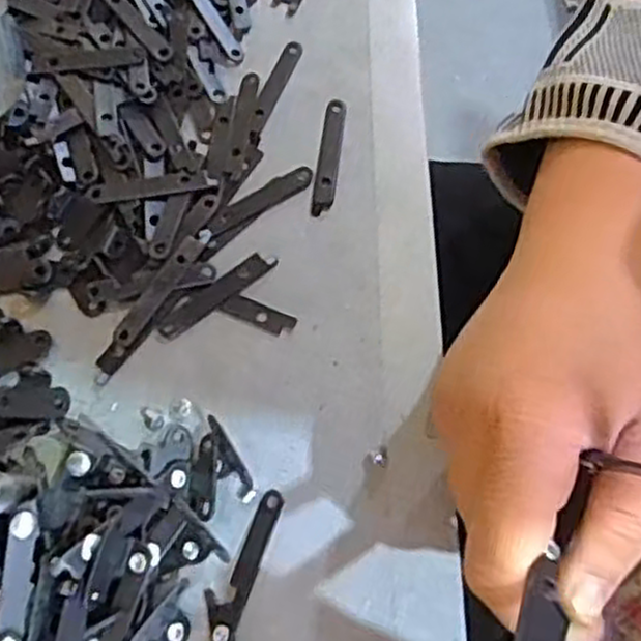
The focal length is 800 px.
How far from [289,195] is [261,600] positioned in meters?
0.152

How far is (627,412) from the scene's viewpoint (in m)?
0.233

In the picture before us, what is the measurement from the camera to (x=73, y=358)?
0.326 metres

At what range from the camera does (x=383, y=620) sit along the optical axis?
30.7 centimetres

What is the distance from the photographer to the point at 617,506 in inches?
9.25

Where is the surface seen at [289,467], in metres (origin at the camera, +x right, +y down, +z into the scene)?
(-0.011, 0.052, 0.316)

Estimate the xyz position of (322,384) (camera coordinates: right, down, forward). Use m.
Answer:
(0.001, 0.022, 0.322)

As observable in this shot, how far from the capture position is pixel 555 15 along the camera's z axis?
124.6 cm

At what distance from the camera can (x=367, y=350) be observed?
1.063 ft

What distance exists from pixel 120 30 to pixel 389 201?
0.146m

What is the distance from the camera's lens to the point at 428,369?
12.62 inches

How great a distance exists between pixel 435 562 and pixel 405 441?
0.042 m

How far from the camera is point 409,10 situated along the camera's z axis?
1.165 ft

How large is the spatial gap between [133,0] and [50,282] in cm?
13.4

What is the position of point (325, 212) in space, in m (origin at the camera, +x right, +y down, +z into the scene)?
(0.002, -0.047, 0.335)

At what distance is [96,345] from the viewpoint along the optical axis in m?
0.326
